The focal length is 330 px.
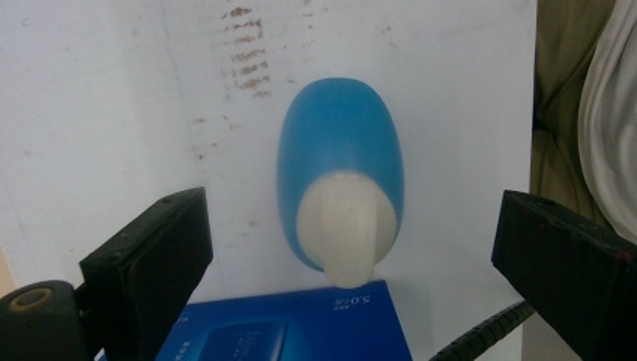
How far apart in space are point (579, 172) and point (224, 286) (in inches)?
17.64

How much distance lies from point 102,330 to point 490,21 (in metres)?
0.325

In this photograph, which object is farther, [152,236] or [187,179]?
[187,179]

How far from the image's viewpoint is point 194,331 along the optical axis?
287mm

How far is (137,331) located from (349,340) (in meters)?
0.223

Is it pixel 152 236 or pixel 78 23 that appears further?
pixel 78 23

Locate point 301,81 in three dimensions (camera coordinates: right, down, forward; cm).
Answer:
(-1.5, -8.5, 28.0)

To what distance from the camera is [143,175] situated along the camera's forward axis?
296mm

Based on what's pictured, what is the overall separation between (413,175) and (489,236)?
0.325ft

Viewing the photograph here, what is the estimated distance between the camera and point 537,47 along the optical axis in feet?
1.244

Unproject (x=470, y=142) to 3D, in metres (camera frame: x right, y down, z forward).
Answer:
(0.138, -0.035, 0.294)

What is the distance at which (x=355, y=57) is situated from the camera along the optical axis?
0.909ft

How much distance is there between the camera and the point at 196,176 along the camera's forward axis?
0.297 meters

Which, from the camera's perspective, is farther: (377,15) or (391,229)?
(377,15)

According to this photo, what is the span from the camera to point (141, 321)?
6.4 centimetres

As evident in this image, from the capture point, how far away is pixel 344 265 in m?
0.101

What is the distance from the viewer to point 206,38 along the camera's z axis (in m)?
0.271

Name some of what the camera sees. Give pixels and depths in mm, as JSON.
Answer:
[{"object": "bottle", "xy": [338, 142], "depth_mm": 130}, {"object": "box", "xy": [301, 322], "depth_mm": 283}]
